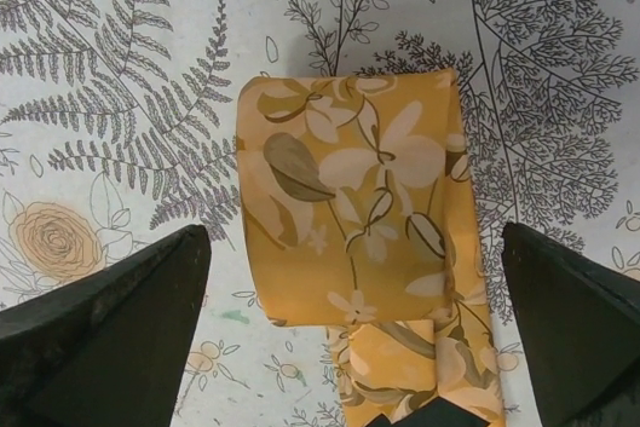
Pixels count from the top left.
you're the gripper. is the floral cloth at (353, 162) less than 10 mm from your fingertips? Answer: no
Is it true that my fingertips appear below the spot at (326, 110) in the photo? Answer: yes
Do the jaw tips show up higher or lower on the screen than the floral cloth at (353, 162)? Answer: lower
